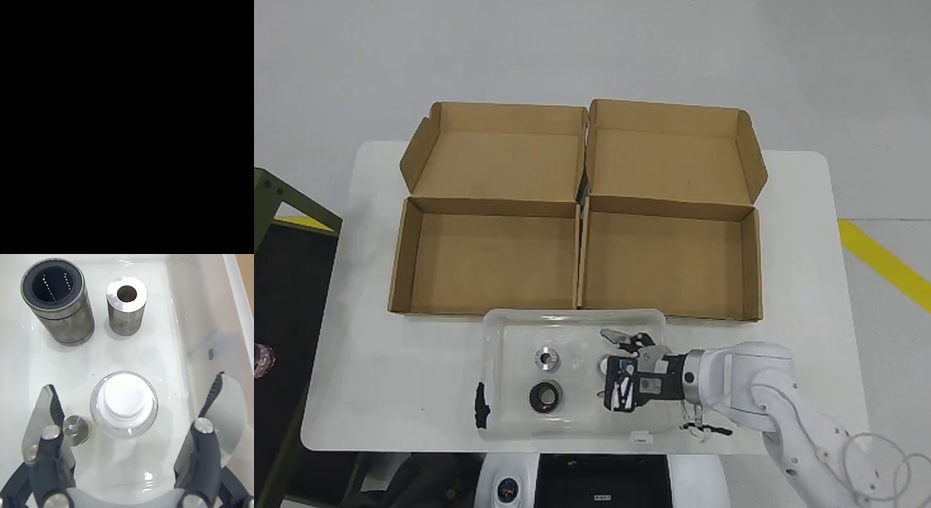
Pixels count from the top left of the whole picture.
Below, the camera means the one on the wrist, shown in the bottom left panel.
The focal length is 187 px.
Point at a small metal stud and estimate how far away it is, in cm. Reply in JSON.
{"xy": [78, 428], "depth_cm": 14.9}
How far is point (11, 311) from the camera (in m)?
0.197
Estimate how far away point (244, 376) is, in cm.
12.2
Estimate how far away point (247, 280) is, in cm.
24.2
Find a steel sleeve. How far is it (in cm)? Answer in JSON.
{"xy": [125, 308], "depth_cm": 16.9}
